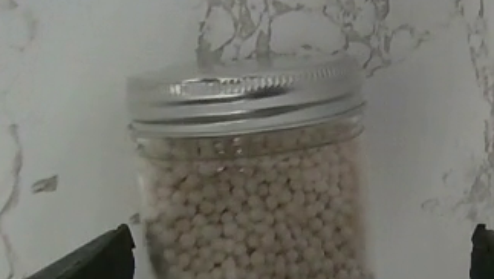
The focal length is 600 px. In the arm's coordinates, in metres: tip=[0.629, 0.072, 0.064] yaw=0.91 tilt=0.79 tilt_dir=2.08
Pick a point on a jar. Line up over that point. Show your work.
Jar: at (247, 144)
Spot straight below the gripper: (300, 245)
Error right in the image ≈ -0.016 m
Error up in the image ≈ 0.028 m
Image right, in the arm's axes = (cos(yaw), sin(yaw)) = (cos(0.91), sin(0.91)) = (0.614, 0.790)
Image up, in the arm's axes = (-sin(yaw), cos(yaw)) = (-0.790, 0.614)
Move = error right × image right + error up × image up = -0.016 × (0.614, 0.790) + 0.028 × (-0.790, 0.614) = (-0.032, 0.005) m
New position = tip + move = (0.629, 0.072) + (-0.032, 0.005) = (0.597, 0.077) m
Distance to move = √((-0.032)² + 0.005²) = 0.032 m
Lined up before the move (within 0.02 m)? 0.032 ≥ 0.02, so no
